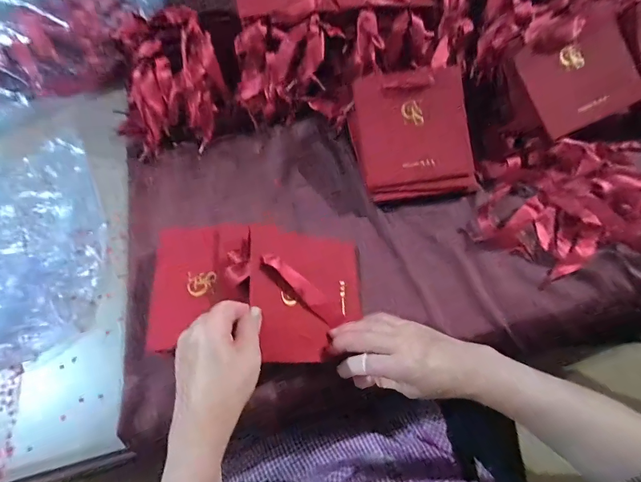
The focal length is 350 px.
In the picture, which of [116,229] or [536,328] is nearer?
[536,328]

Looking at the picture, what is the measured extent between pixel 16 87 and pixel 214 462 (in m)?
0.618

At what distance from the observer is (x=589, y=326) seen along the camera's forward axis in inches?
16.08

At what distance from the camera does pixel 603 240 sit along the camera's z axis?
1.456 ft

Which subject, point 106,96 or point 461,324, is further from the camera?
point 106,96

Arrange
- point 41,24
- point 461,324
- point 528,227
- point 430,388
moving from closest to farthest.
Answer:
1. point 430,388
2. point 461,324
3. point 528,227
4. point 41,24

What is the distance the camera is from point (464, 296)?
16.52 inches

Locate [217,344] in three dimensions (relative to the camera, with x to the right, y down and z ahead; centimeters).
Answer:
(-8.1, 8.2, 27.6)

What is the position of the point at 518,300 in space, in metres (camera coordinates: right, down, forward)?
(0.235, 0.070, 0.414)

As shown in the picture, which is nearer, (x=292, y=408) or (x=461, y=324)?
(x=461, y=324)

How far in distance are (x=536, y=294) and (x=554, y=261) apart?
49mm

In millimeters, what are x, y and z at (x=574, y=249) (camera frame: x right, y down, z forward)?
(311, 10, 427)

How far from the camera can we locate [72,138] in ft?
1.741

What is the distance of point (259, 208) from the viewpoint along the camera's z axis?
0.476m

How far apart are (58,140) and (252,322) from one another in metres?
0.456

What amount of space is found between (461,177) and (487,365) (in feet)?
0.777

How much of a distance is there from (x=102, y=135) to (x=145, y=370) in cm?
36.3

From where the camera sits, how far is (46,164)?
1.680 feet

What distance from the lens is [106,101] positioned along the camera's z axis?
1.823 ft

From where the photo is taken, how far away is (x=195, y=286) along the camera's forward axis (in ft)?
1.288

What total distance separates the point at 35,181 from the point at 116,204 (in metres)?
0.134

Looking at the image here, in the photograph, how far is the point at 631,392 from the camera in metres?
0.450

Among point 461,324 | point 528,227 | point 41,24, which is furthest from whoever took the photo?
point 41,24
